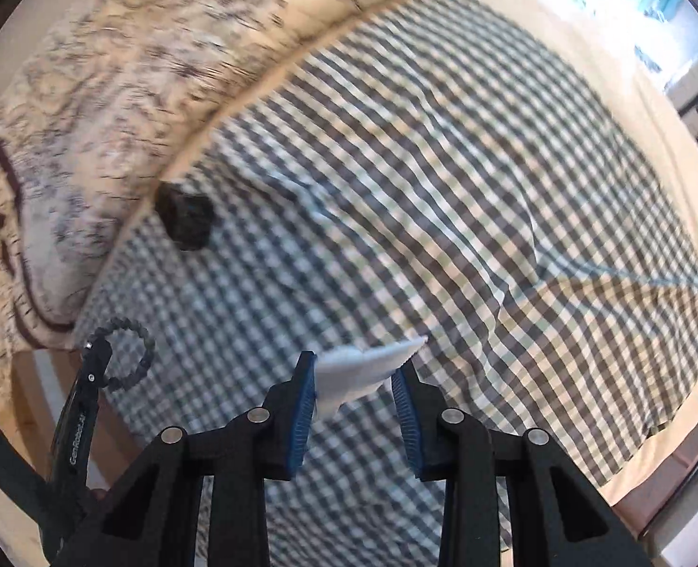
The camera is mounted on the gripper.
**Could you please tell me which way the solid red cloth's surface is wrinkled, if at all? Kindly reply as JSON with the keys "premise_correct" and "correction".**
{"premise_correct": false, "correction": "The large cloth is not solid red; it has a dark and light checked pattern."}

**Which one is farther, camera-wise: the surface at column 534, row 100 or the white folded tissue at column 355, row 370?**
the surface at column 534, row 100

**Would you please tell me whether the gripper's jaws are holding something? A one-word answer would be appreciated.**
Yes

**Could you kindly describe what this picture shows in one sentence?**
A black two-jawed gripper holds a soft white item above a wrinkled checked cloth, with a small dark object and a patterned fabric nearby.

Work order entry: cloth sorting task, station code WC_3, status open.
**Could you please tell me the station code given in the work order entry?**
The station code is WC_3.

